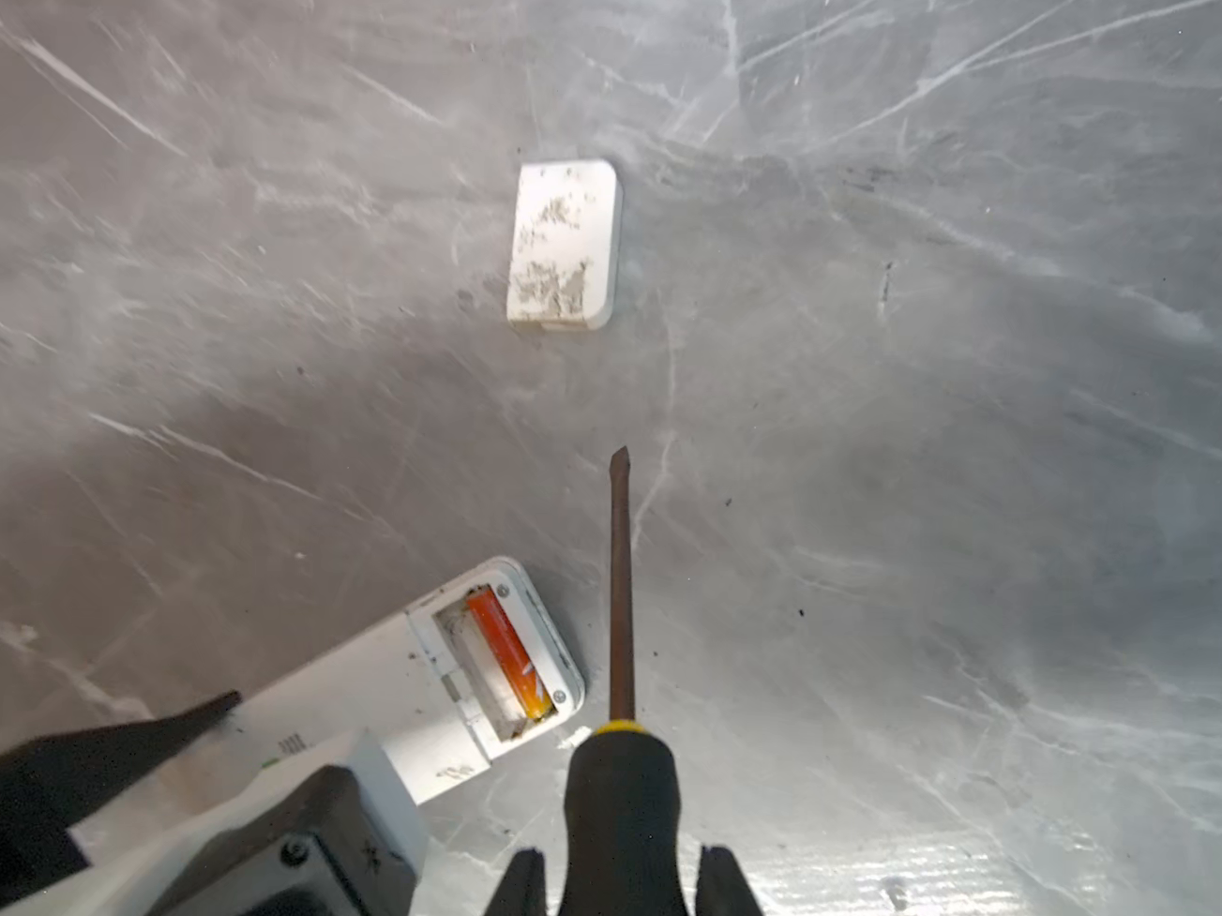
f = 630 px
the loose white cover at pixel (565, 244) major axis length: 5.8 centimeters
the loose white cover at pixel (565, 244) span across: 3.8 centimeters
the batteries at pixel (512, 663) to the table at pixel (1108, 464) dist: 18.7 centimeters
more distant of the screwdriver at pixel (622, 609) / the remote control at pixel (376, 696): the remote control
